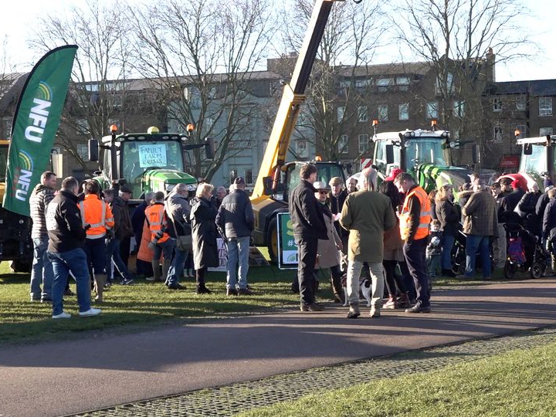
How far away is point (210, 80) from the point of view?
54.1 metres

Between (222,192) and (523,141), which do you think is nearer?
(222,192)

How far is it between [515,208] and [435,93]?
1535 inches

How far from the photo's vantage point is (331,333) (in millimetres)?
10885

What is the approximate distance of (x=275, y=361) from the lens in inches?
367

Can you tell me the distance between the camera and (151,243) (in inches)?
660

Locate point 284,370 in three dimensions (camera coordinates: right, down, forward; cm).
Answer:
(6, 156, 887)

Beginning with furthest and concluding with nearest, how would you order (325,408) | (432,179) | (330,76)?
(330,76) > (432,179) > (325,408)

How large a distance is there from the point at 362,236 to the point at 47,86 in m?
7.20

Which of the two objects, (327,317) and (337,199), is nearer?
(327,317)

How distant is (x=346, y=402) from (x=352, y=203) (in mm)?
5140

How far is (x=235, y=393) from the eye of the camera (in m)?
7.93

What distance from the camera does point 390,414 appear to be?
22.3 ft

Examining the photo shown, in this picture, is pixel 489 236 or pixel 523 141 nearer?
pixel 489 236

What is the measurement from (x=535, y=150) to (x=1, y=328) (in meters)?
18.7

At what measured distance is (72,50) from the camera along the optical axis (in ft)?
54.8

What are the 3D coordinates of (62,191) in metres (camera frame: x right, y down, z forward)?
(-2.91, -0.22, 12.46)

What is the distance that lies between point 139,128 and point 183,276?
41.8 m

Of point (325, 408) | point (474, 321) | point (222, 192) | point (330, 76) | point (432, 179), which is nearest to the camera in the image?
point (325, 408)

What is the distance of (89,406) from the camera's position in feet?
24.6

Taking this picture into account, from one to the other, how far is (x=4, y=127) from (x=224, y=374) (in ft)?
143

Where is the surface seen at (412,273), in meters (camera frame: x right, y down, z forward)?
(1.83, 0.89, 12.47)

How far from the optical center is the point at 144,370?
29.4 ft
